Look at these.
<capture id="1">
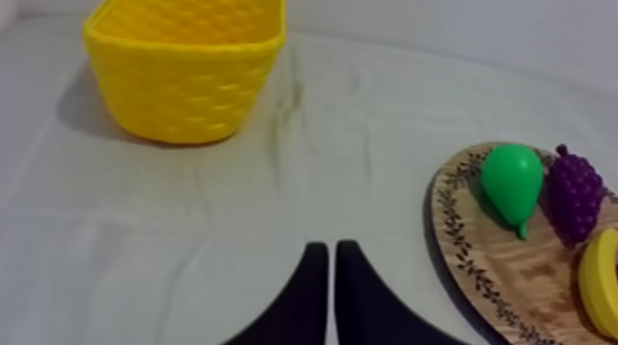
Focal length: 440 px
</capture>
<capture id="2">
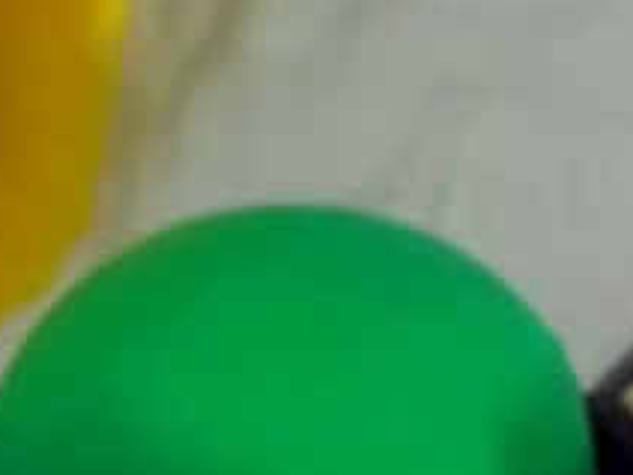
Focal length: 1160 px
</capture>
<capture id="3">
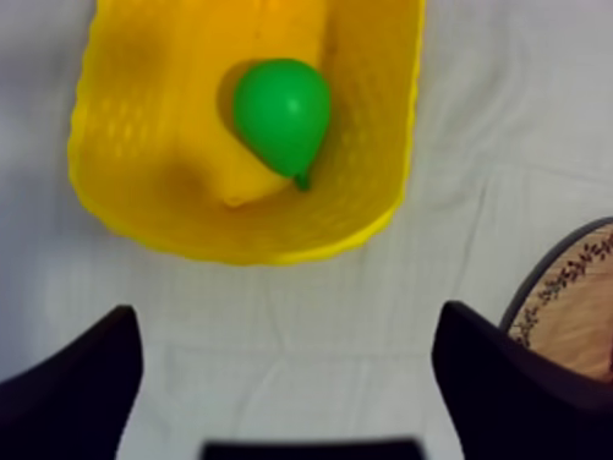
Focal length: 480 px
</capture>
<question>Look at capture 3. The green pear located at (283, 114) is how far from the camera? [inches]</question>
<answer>11.7 in</answer>
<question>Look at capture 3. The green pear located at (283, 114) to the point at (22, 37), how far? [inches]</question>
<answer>9.6 in</answer>
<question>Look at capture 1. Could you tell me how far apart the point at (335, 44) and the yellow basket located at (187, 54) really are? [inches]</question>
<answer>14.5 in</answer>
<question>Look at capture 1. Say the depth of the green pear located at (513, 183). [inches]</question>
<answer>15.8 in</answer>
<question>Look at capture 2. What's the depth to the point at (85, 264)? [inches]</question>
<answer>14.2 in</answer>
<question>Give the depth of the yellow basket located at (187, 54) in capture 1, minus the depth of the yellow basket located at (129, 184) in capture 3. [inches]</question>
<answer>2.1 in</answer>
